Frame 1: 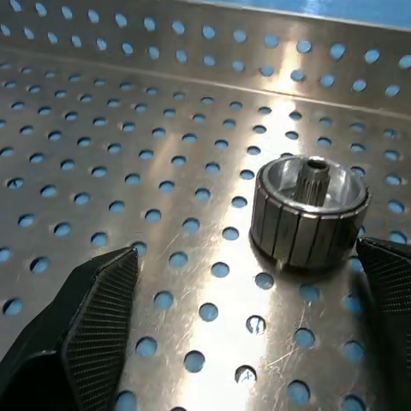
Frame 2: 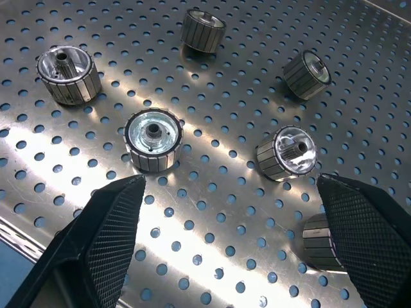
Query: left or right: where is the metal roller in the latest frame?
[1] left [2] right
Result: 1
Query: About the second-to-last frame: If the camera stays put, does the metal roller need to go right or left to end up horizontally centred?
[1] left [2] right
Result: 1
